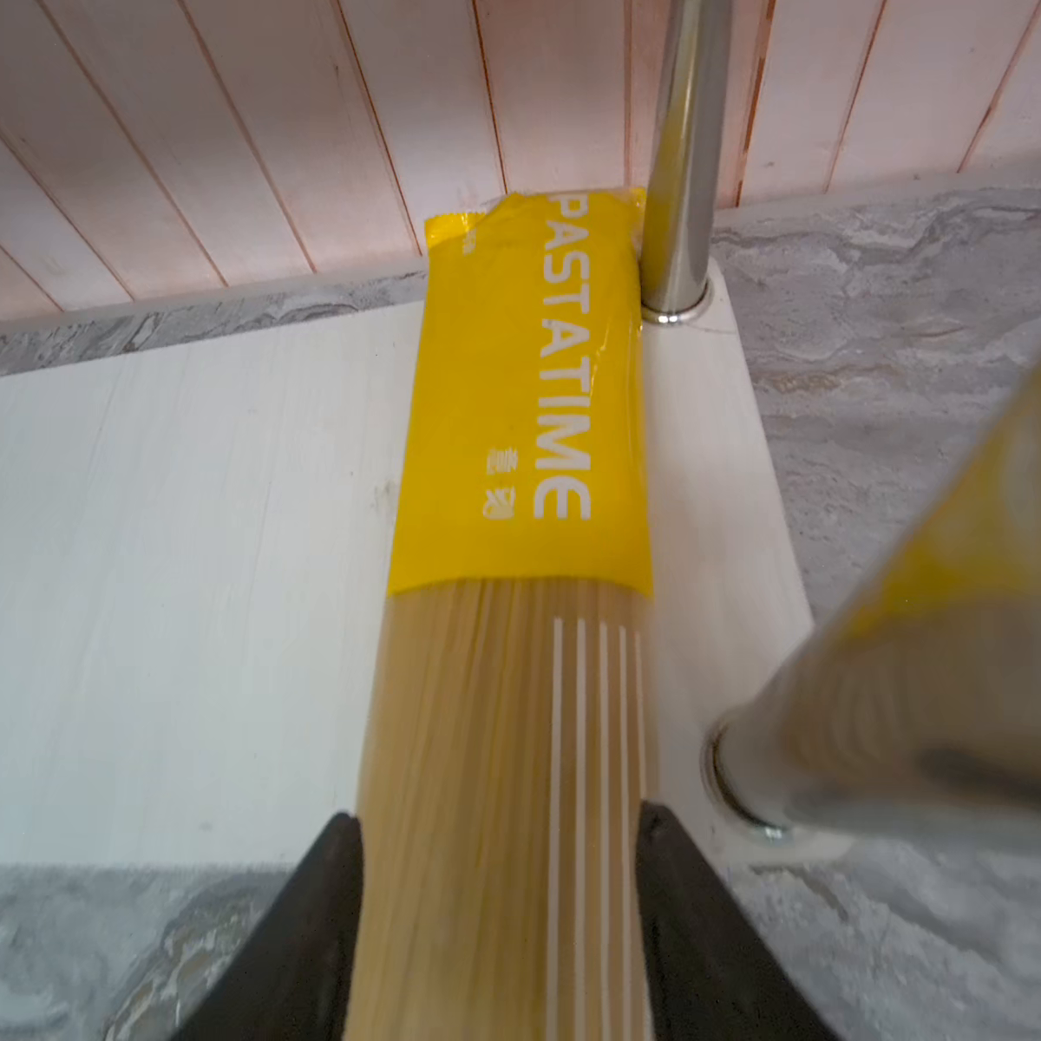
check: width of the yellow PASTATIME bag @ <523, 496> < 15 cm? Answer: yes
What's the camera depth reading for the yellow PASTATIME bag @ <523, 496>? Answer: 16.9 cm
